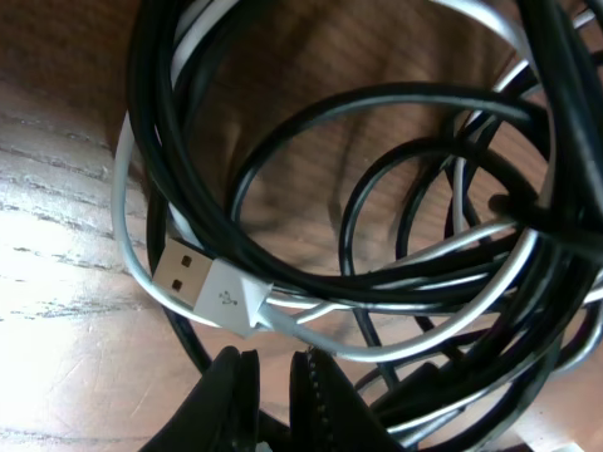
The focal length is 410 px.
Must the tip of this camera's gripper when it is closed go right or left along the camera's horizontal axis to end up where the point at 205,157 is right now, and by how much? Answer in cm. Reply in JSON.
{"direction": "left", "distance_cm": 1.8}

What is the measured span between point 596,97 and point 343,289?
5.6cm

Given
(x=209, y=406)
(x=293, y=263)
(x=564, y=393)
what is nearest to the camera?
(x=209, y=406)

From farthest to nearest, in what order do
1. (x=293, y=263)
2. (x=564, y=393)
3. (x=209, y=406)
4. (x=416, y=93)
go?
(x=564, y=393) → (x=293, y=263) → (x=416, y=93) → (x=209, y=406)

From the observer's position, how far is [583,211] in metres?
0.069

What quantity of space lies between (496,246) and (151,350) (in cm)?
11.0

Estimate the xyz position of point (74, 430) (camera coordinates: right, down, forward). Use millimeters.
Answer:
(-80, 72, 137)

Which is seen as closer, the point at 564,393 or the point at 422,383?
the point at 422,383

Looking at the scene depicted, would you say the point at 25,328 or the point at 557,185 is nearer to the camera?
the point at 557,185

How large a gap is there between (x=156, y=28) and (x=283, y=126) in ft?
0.123

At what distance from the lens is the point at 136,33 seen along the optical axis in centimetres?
7.8

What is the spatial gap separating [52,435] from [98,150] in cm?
10.5

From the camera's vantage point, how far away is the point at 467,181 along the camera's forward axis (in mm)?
148

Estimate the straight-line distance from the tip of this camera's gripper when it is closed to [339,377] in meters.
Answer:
0.023

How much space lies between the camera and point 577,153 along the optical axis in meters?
0.066

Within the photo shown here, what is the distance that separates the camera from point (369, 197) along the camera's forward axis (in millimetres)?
147

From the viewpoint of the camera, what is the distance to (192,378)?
0.503 feet

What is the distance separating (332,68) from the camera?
0.367 ft

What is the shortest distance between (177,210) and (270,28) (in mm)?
49

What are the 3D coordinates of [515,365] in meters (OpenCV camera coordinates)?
(0.040, 0.026, 0.079)

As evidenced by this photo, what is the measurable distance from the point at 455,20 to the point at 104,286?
129 millimetres

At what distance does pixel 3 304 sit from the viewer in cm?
10.0

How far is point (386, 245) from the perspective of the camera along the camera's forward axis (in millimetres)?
168

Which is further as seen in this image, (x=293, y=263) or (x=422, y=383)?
(x=293, y=263)

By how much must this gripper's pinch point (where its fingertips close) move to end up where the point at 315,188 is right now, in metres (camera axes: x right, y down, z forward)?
(0.012, -0.046, 0.037)

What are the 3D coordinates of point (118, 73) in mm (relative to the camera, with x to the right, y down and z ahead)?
(-40, -33, 86)

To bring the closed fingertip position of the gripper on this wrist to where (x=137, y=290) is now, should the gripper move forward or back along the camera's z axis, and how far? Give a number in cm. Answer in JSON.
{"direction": "forward", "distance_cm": 2.4}
